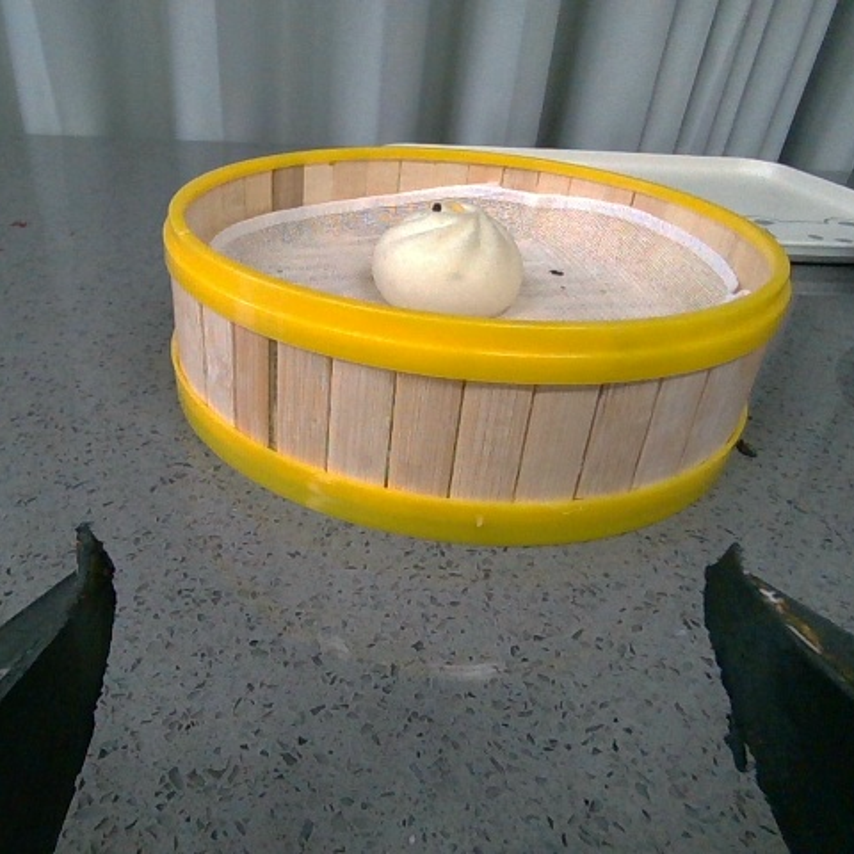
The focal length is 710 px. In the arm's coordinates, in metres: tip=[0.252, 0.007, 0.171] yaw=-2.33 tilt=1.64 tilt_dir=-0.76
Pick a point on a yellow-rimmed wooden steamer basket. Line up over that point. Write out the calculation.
Yellow-rimmed wooden steamer basket: pixel (484, 410)
Where the gripper would land: (378, 852)
Error right in the image ≈ 0.028 m
Error up in the image ≈ 0.082 m
Image right, in the arm's axes = (cos(yaw), sin(yaw)) = (cos(-2.33), sin(-2.33)) = (-0.688, -0.725)
Image up, in the arm's axes = (-sin(yaw), cos(yaw)) = (0.725, -0.688)
Move = error right × image right + error up × image up = 0.028 × (-0.688, -0.725) + 0.082 × (0.725, -0.688) = (0.040, -0.077) m
New position = tip + move = (0.252, 0.007) + (0.040, -0.077) = (0.292, -0.070) m
Distance to move = √(0.040² + (-0.077)²) = 0.087 m
Lined up before the move (within 0.02 m)? 0.087 ≥ 0.02, so no
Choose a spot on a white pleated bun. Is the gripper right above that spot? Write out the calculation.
White pleated bun: pixel (445, 260)
Where the gripper would land: (378, 852)
Error right in the image ≈ 0.029 m
Error up in the image ≈ 0.175 m
Image right, in the arm's axes = (cos(yaw), sin(yaw)) = (cos(-2.33), sin(-2.33)) = (-0.688, -0.725)
Image up, in the arm's axes = (-sin(yaw), cos(yaw)) = (0.725, -0.688)
Move = error right × image right + error up × image up = 0.029 × (-0.688, -0.725) + 0.175 × (0.725, -0.688) = (0.107, -0.141) m
New position = tip + move = (0.252, 0.007) + (0.107, -0.141) = (0.359, -0.134) m
Distance to move = √(0.107² + (-0.141)²) = 0.177 m
Lined up (within 0.02 m)? 0.177 ≥ 0.02, so no
